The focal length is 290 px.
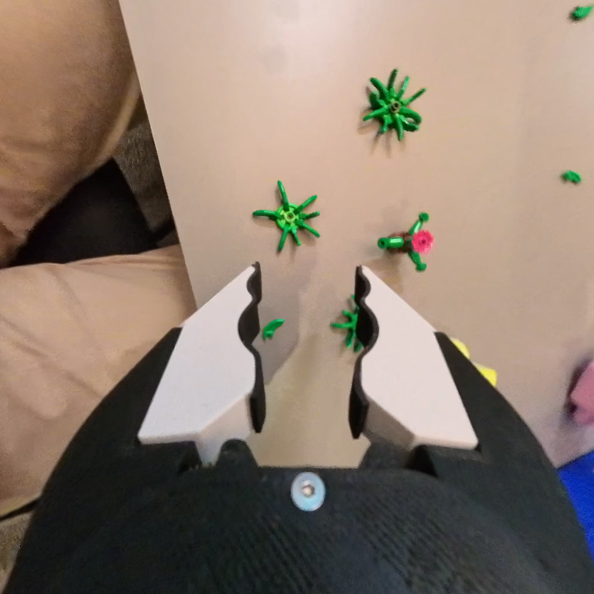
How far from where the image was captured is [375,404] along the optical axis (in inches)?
2.71

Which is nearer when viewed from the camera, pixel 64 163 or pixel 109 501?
pixel 109 501

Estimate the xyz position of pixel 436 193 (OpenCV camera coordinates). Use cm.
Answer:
(10.7, -7.9, 21.3)

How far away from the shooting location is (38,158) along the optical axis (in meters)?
0.22

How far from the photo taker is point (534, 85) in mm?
211

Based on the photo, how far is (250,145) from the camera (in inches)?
7.40

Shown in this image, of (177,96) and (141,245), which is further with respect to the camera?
(141,245)

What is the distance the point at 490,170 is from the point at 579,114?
92mm

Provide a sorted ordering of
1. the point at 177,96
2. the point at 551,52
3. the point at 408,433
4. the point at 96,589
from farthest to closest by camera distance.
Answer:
the point at 551,52
the point at 177,96
the point at 408,433
the point at 96,589

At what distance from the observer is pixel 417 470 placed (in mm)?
65

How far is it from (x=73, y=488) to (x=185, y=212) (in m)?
0.16

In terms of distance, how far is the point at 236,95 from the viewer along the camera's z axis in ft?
0.60

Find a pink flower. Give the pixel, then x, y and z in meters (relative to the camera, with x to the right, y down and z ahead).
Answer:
(410, 241), at (0.077, -0.037, 0.188)

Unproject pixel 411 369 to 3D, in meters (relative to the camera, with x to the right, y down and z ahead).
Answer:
(0.031, 0.020, 0.077)

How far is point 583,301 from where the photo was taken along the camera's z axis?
249 mm

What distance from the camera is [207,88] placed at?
17.9 centimetres

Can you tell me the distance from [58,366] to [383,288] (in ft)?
0.77

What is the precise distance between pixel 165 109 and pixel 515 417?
0.734 ft
